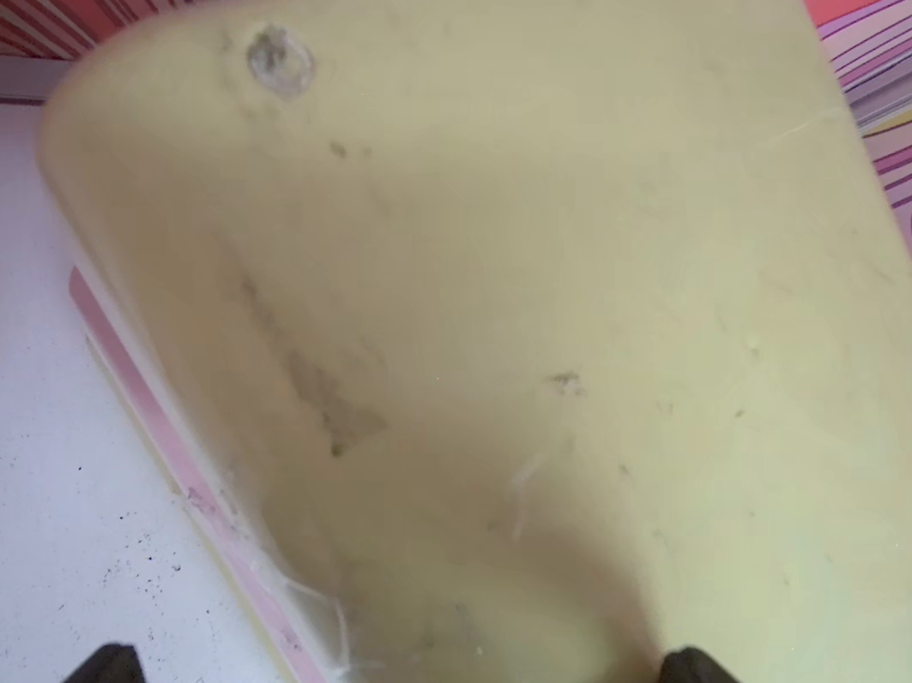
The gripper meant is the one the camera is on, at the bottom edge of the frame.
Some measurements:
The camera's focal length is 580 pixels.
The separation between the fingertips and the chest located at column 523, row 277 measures 7 centimetres.
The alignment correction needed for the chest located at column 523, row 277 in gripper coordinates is 2 centimetres to the right and 5 centimetres up.
